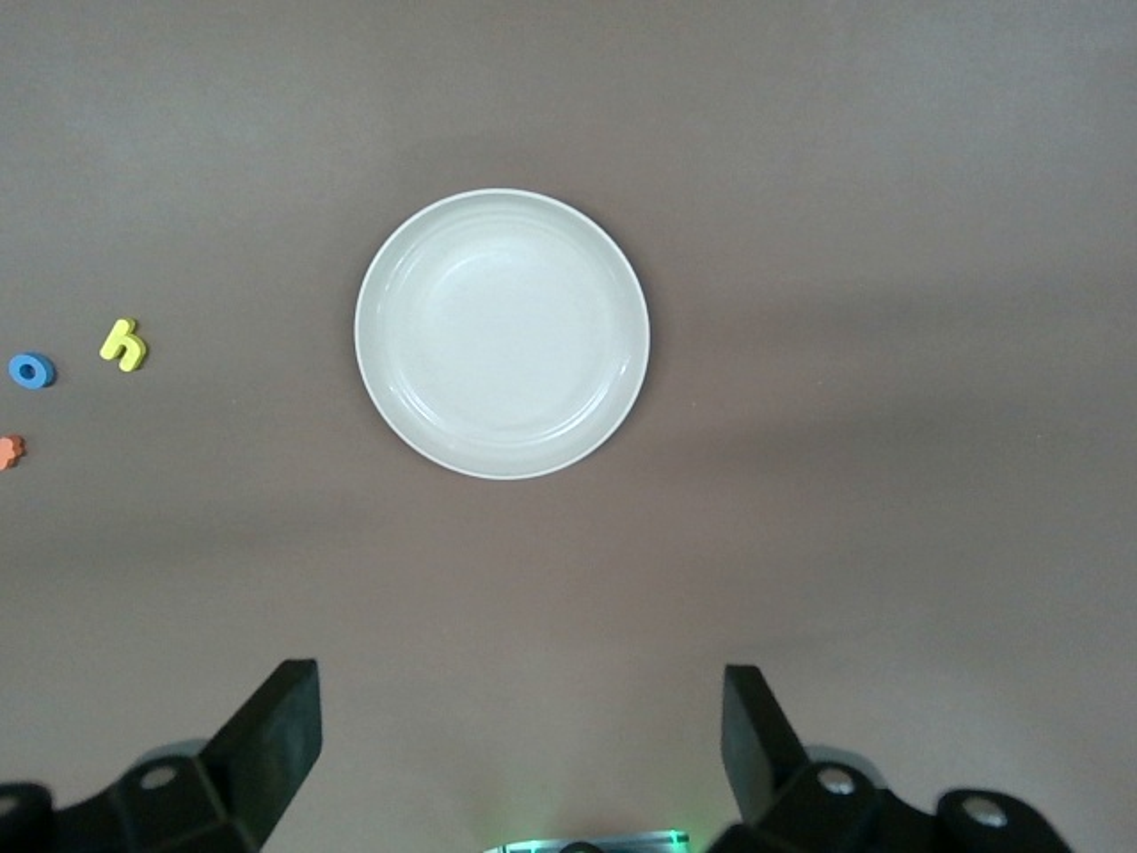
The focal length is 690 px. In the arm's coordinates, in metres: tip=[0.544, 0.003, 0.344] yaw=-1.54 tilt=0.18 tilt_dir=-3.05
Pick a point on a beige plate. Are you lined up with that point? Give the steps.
Beige plate: pixel (505, 333)
Spot straight below the gripper: (546, 371)
Gap right in the image ≈ -0.028 m
Gap up in the image ≈ 0.028 m
Image right, in the arm's axes = (cos(yaw), sin(yaw)) = (cos(-1.54), sin(-1.54)) = (0.031, -1.000)
Image up, in the arm's axes = (-sin(yaw), cos(yaw)) = (1.000, 0.031)
Move = gap right × image right + gap up × image up = -0.028 × (0.031, -1.000) + 0.028 × (1.000, 0.031) = (0.027, 0.029) m
Goal = tip + move = (0.544, 0.003) + (0.027, 0.029) = (0.571, 0.032) m
Distance to move = √(0.027² + 0.029²) = 0.040 m
Lined up (within 0.02 m)? 0.040 ≥ 0.02, so no
